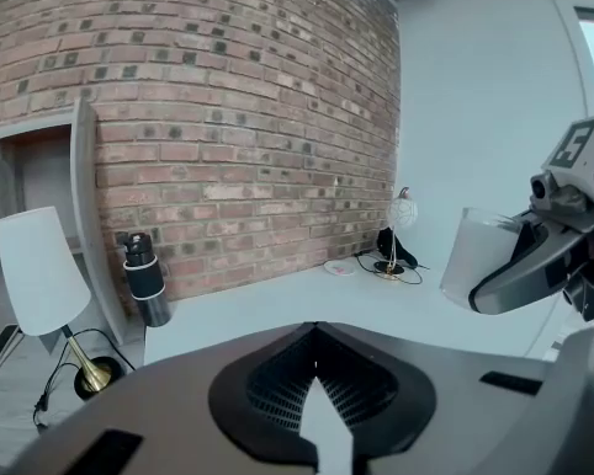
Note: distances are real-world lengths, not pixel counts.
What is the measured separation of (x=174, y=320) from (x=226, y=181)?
0.439m

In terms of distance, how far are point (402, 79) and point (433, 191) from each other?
761 millimetres

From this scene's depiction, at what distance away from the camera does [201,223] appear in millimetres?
542

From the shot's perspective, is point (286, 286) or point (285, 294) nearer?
point (285, 294)

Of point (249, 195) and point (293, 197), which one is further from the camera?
point (293, 197)

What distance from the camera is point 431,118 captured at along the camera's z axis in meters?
0.776

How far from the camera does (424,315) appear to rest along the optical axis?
0.515m

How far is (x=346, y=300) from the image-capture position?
1.998 ft

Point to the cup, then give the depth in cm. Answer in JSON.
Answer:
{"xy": [478, 255], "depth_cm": 10.1}

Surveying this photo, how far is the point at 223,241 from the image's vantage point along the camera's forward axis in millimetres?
596

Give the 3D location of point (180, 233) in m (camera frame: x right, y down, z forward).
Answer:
(-0.349, -0.012, 0.515)

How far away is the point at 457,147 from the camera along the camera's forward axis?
69.8cm

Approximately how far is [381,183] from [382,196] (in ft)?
0.252

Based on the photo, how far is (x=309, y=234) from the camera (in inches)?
31.03

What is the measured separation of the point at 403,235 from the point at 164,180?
1188 millimetres

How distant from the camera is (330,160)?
741 mm

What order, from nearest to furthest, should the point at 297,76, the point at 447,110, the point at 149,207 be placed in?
the point at 149,207 < the point at 297,76 < the point at 447,110

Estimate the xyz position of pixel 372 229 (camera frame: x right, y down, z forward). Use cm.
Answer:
(44.8, -4.7, 104.3)
